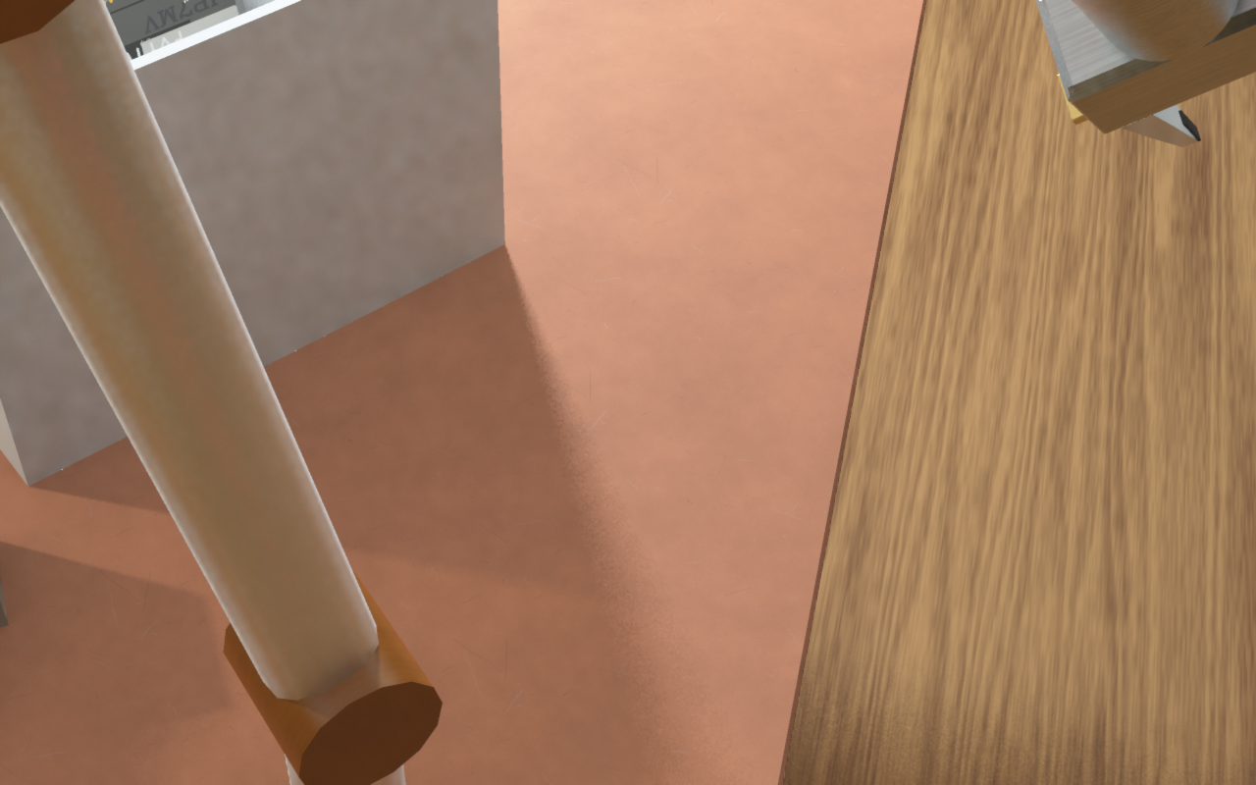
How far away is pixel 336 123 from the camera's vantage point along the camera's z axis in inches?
38.51

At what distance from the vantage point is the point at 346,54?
0.954 m

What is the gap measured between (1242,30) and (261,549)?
0.381 m

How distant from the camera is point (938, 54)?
2.422 m

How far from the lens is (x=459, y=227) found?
1.090 m

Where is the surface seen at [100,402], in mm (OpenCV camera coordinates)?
(-268, 5, 992)

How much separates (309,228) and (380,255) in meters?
0.059

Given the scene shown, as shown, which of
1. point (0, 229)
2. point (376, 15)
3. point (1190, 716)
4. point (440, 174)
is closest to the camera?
point (0, 229)

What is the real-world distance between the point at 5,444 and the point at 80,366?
0.213ft

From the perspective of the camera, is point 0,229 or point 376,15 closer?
point 0,229

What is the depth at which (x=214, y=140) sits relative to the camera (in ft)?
3.061

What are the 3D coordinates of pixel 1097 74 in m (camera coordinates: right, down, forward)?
(0.169, -0.115, 0.702)

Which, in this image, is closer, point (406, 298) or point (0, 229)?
point (0, 229)

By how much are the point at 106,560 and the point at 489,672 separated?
20.2 centimetres

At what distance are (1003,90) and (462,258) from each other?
1.414 m

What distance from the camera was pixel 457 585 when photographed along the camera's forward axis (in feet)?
3.150

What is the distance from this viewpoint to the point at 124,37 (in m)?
1.047

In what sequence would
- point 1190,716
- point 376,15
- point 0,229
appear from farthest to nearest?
1. point 1190,716
2. point 376,15
3. point 0,229

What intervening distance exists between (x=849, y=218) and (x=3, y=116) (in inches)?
29.57

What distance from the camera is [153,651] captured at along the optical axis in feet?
3.049

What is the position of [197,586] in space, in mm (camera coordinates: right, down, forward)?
(-211, 95, 956)

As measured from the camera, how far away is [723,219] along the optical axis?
1144 mm
